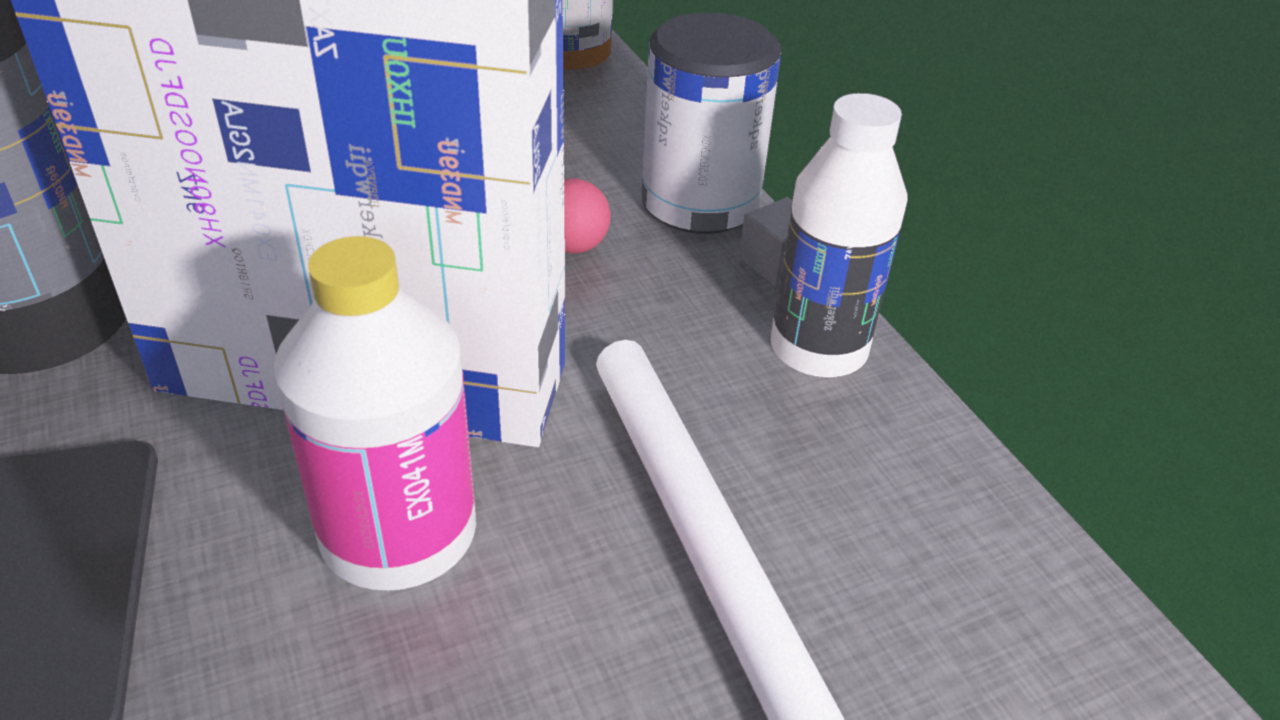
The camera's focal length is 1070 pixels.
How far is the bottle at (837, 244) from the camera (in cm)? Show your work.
Real size ≈ 14.5 cm
Opposite edges: (807, 373), (874, 95)
Size in the image = √((874 − 807)² + (373 − 95)²) = 286 px
Distance from the camera = focal length × real size / size in the image = 1070 × 14.5 / 286 = 54.2 cm
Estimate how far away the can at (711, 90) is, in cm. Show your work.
Real size ≈ 12.6 cm
Opposite edges: (702, 233), (717, 13)
Size in the image = √((717 − 702)² + (233 − 13)²) = 221 px
Distance from the camera = focal length × real size / size in the image = 1070 × 12.6 / 221 = 61.0 cm
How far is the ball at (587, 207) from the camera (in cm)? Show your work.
Real size ≈ 3.9 cm
Opposite edges: (587, 181), (587, 250)
Size in the image = 250 − 181 = 69 px
Distance from the camera = focal length × real size / size in the image = 1070 × 3.9 / 69 = 60.5 cm
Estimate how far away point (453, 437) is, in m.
0.416
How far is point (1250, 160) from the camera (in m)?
2.608
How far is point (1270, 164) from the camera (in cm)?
259.8
